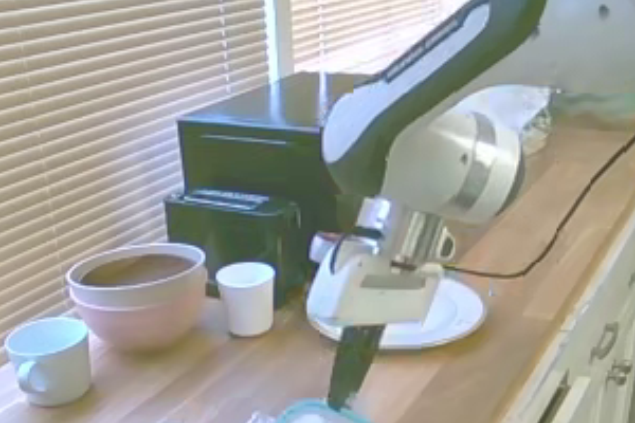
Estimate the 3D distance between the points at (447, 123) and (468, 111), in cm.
5.4
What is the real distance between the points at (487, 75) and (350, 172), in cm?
15.2
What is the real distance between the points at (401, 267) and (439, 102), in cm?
24.6
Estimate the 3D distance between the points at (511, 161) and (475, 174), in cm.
3.6
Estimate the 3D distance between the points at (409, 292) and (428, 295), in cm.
4.4
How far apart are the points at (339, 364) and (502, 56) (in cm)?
39.9
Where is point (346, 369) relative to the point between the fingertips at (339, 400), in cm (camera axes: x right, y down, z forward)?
0.5, -3.5, -2.3
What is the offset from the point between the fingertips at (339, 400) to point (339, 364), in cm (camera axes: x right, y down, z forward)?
-0.1, -4.0, -1.9
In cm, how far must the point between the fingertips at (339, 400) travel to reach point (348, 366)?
4.6
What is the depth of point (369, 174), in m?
0.69
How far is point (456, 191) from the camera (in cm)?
70.9
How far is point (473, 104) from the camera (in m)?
0.76
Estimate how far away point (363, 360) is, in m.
0.88
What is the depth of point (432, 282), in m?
0.91
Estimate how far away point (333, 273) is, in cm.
78.2
